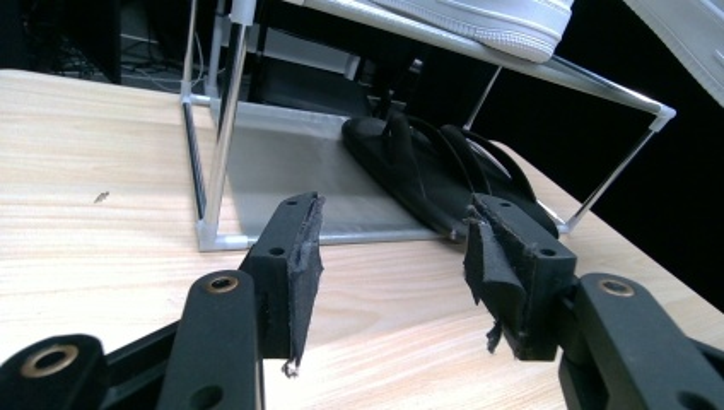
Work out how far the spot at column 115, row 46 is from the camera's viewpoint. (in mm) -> ~1387 mm
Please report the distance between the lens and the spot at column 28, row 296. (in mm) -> ~212 mm
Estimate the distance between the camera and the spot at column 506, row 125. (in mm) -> ~1266 mm
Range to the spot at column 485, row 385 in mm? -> ~266 mm
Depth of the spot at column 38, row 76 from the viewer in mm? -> ~396 mm
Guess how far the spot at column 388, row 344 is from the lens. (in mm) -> ~267 mm
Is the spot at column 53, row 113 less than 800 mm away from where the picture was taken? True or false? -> True
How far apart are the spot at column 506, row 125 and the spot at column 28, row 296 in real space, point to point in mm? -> ~1299 mm
